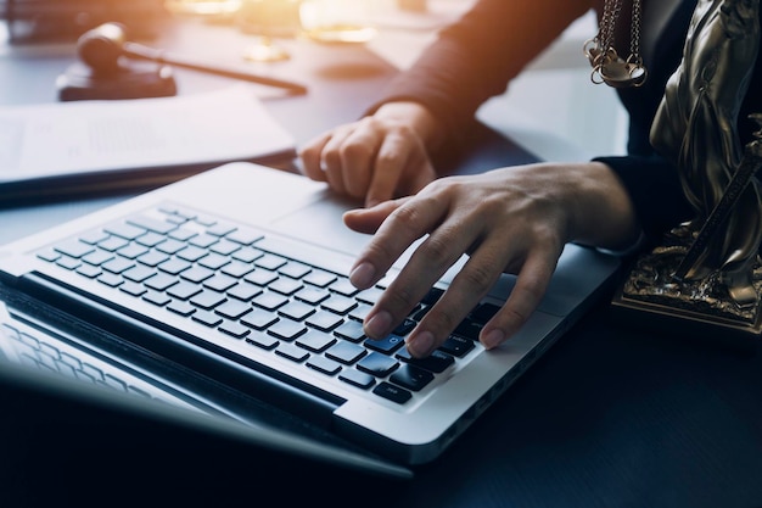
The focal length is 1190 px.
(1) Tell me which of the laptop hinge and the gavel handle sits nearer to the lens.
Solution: The laptop hinge.
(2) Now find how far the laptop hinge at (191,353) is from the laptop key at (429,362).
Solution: 12.7 centimeters.
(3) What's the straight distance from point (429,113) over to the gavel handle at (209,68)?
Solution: 37.3 centimeters.
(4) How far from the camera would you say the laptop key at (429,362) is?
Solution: 60.7 centimeters.
